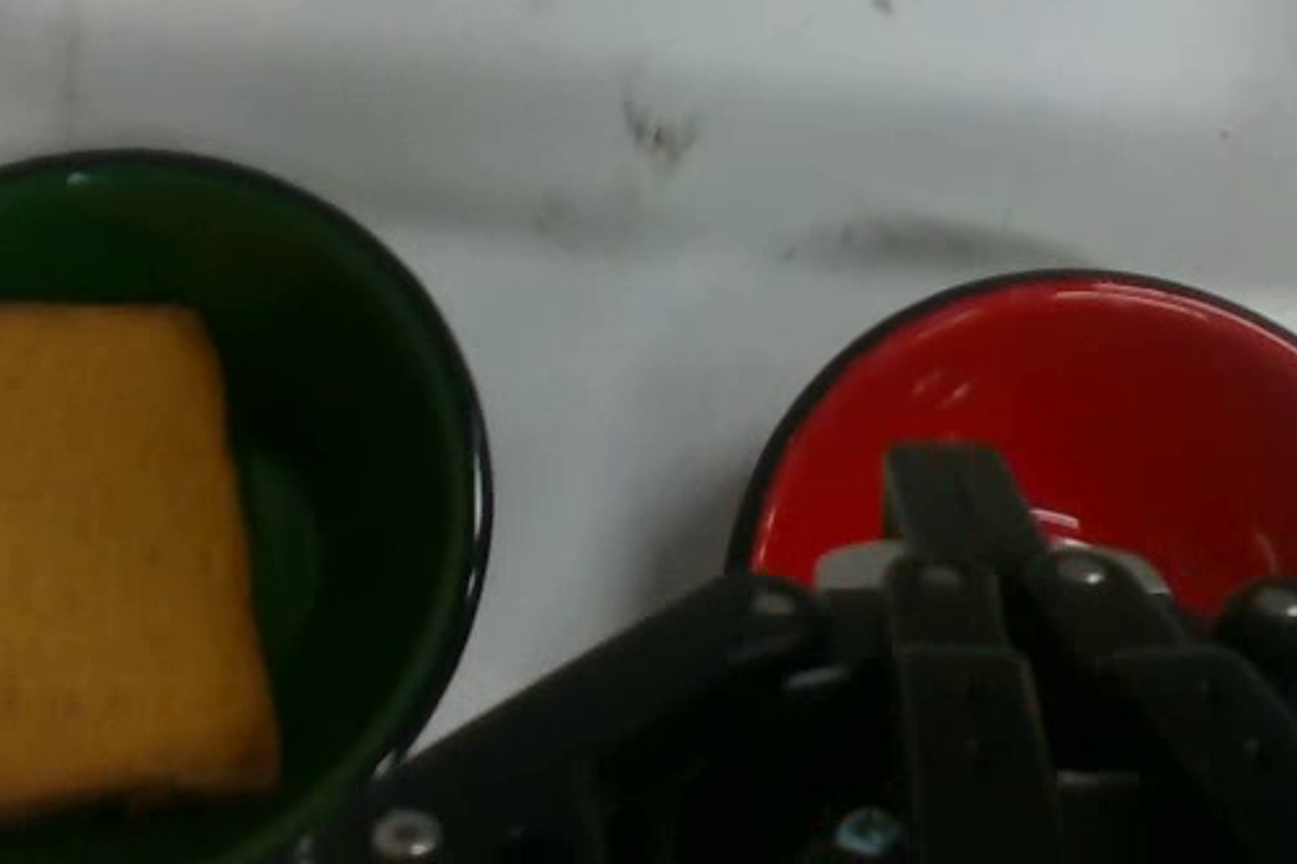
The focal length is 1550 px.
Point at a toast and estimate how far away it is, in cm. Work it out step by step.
Position in the image: (42, 553)
Edges: (70, 308), (70, 803)
Apparent size = 803 - 308 = 495 px
Real size ≈ 10.2 cm
Distance = focal length * real size / apparent size = 1550 * 10.2 / 495 = 31.9 cm
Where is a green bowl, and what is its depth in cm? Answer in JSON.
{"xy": [393, 401], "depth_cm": 33.8}
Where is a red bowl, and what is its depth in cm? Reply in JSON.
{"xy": [1148, 416], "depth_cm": 35.1}
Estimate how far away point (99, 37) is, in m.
0.41
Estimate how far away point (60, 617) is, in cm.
30.9
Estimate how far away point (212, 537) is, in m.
0.33
